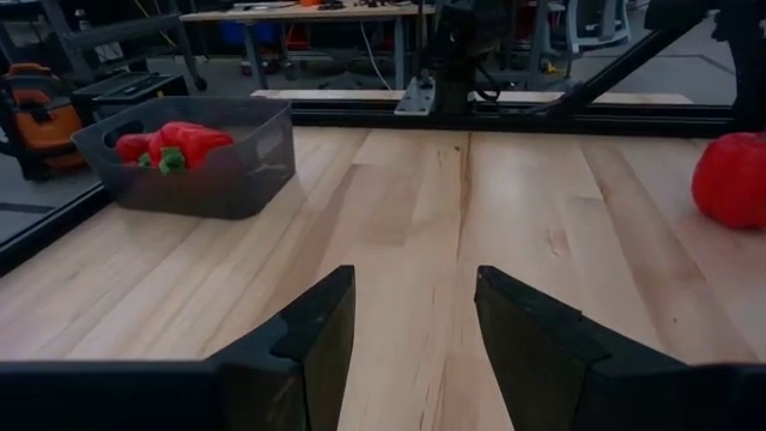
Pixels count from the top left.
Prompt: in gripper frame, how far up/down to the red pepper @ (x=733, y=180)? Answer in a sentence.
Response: It's 22 millimeters down.

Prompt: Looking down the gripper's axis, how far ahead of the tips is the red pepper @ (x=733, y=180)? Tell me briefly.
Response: 210 millimeters.

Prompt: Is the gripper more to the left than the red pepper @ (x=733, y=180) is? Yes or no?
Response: Yes

